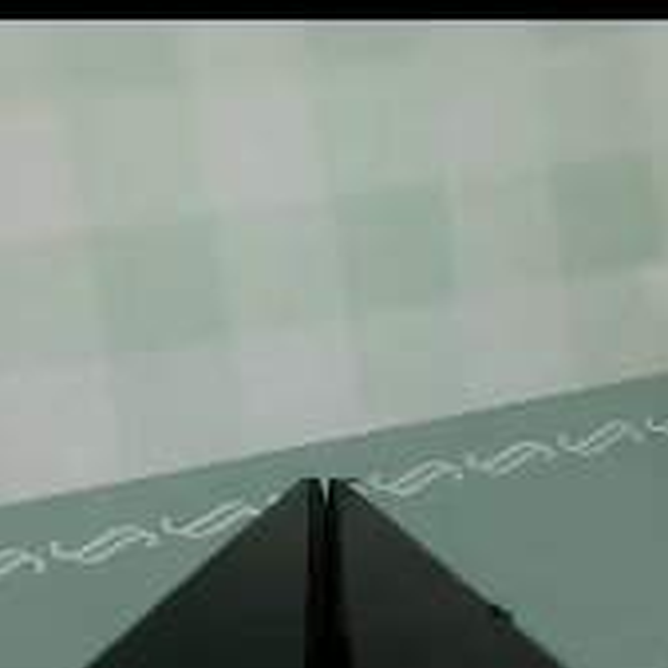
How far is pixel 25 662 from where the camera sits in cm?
28.7

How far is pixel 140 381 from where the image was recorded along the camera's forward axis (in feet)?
0.956

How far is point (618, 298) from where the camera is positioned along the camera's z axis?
33.1 centimetres

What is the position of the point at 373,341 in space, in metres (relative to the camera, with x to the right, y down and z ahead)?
(0.013, 0.003, 0.309)

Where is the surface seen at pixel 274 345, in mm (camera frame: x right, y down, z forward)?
(-19, 4, 301)

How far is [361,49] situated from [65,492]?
0.166 meters

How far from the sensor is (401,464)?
0.314 metres

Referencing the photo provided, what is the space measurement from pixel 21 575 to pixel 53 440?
0.138ft

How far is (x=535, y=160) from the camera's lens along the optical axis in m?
0.320

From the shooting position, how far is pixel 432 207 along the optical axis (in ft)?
1.025

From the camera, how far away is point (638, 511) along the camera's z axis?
0.337m

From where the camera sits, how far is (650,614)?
0.341m

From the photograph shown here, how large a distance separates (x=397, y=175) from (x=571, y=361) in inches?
3.47

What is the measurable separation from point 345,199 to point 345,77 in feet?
0.126

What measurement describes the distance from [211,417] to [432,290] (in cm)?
8.3

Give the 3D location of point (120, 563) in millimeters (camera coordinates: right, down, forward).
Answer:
(-66, 71, 292)

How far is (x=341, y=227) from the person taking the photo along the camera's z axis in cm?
30.5

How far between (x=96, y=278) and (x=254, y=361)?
0.055 meters
